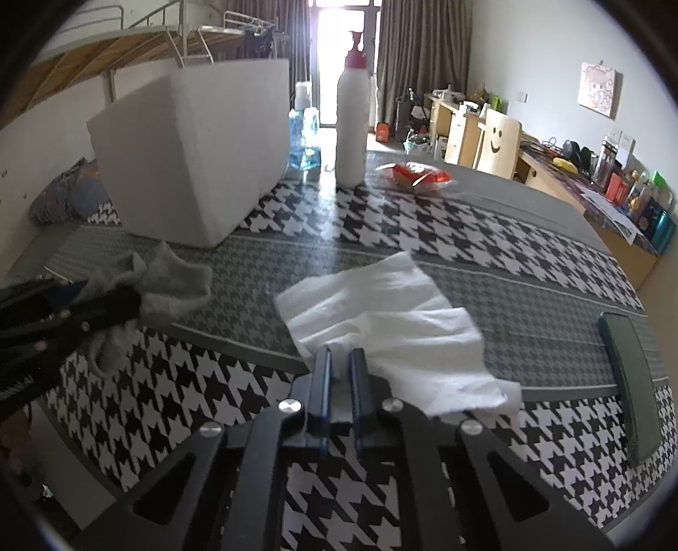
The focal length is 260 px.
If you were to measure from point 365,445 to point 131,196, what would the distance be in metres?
0.29

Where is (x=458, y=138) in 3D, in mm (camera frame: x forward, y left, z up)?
(1397, -798, 1005)

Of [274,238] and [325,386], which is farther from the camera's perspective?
[274,238]

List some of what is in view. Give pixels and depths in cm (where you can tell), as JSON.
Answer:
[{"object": "blue bottle", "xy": [304, 135], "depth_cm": 30.8}, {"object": "white cloth", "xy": [382, 314], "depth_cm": 15.1}, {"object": "dark phone", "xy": [632, 382]}]

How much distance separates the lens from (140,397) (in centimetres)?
12.0

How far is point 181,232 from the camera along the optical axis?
8.15 inches

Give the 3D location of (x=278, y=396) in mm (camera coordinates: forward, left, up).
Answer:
(132, 33, -59)

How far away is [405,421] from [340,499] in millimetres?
69

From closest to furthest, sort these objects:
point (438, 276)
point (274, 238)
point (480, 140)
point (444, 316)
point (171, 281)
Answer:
1. point (171, 281)
2. point (444, 316)
3. point (438, 276)
4. point (274, 238)
5. point (480, 140)

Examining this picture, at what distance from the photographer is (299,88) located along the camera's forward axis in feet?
0.86

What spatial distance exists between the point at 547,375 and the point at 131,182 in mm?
386

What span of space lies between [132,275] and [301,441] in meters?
0.12

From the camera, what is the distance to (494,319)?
16.8 centimetres

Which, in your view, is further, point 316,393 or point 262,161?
point 262,161

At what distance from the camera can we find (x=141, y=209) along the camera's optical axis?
0.20 metres

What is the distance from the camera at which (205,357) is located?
0.14m

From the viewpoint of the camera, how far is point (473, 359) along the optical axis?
0.13 metres

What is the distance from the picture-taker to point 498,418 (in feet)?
0.39
